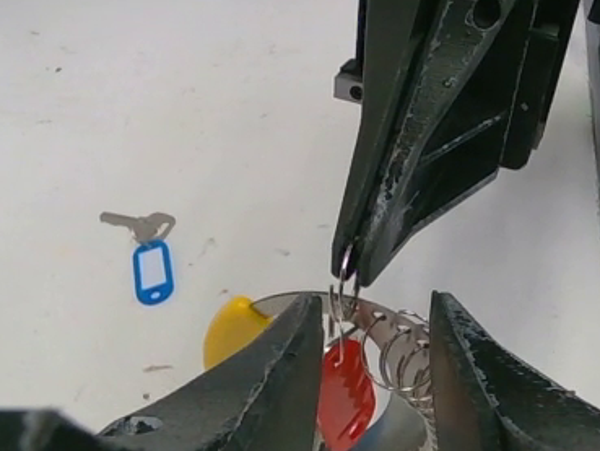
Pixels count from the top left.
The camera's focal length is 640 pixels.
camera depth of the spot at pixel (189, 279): 38.7 cm
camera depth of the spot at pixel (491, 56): 19.2 cm
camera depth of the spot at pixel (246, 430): 7.4 cm
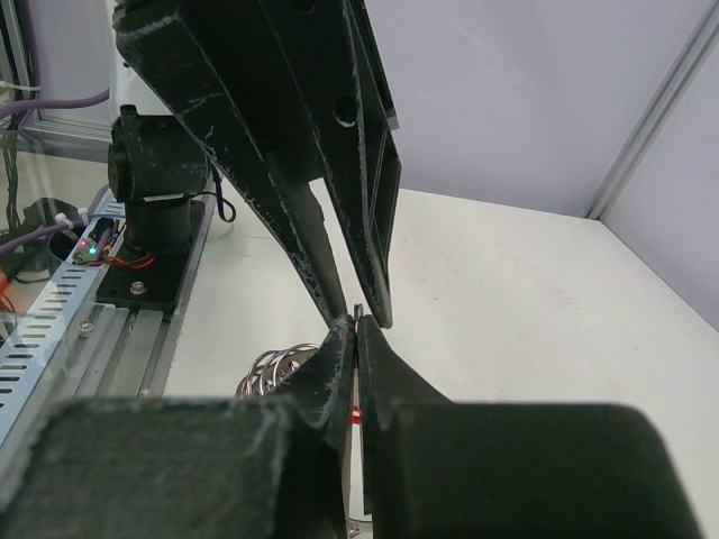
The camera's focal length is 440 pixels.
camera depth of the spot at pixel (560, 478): 3.1 cm
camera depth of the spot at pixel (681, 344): 56.5 cm
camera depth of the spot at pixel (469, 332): 48.6 cm
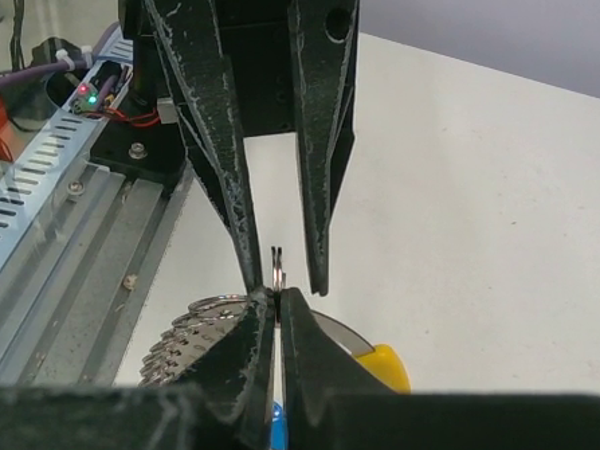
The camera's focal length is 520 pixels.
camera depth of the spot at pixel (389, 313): 35.8 cm
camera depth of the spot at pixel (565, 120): 61.1 cm
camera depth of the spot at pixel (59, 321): 30.1 cm
